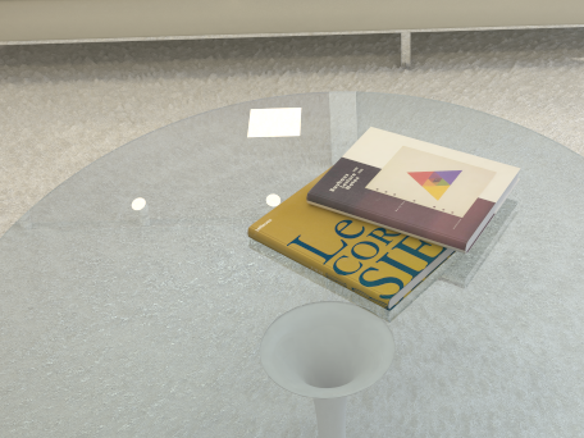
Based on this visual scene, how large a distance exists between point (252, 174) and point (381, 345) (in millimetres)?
541

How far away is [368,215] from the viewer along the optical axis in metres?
2.07

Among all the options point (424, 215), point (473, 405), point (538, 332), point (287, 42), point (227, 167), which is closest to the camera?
point (473, 405)

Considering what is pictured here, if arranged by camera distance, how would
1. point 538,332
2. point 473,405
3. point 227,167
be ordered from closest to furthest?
1. point 473,405
2. point 538,332
3. point 227,167

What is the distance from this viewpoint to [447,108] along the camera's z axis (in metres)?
2.42

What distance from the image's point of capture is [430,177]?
7.02 ft

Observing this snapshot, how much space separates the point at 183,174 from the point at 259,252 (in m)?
0.30

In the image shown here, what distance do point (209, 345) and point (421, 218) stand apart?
1.46 ft

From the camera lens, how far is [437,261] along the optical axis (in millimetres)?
2011

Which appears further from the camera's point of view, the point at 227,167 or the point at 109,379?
the point at 227,167

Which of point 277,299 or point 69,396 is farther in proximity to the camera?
point 277,299

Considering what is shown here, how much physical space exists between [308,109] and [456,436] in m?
0.94

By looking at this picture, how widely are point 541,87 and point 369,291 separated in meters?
1.48

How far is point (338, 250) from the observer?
2029mm

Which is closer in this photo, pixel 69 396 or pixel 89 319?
pixel 69 396

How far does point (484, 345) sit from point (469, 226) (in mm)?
248

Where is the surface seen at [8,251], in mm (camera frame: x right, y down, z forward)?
(-521, 58, 2125)

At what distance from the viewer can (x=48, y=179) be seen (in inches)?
117

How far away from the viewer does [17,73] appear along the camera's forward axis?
3.45 metres

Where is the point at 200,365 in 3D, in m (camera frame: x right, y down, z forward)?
(-0.15, 0.23, 1.86)

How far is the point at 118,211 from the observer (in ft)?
7.22

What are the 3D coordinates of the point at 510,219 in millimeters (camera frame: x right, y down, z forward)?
(406, 1, 2111)

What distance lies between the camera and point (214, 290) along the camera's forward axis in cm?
201
